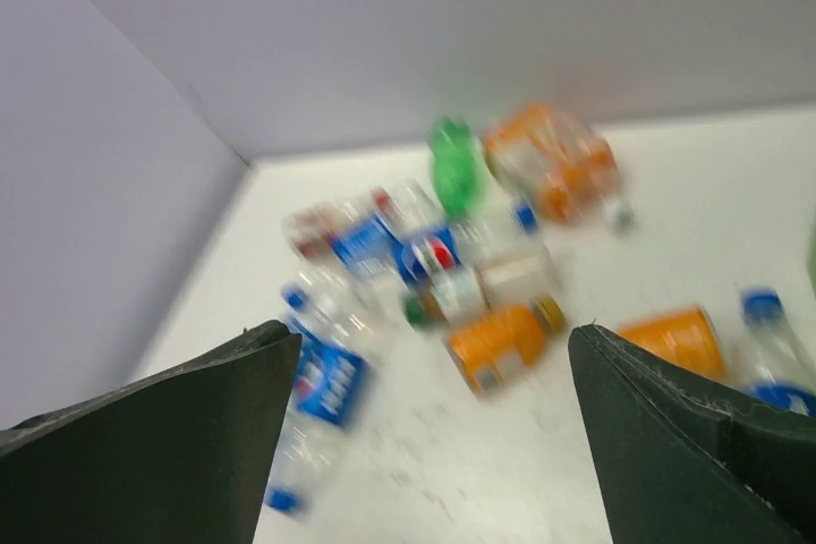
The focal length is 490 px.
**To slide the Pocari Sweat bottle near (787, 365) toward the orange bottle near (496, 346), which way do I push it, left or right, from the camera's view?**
Left

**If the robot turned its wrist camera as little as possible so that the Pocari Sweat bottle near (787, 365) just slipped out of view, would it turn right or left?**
Left

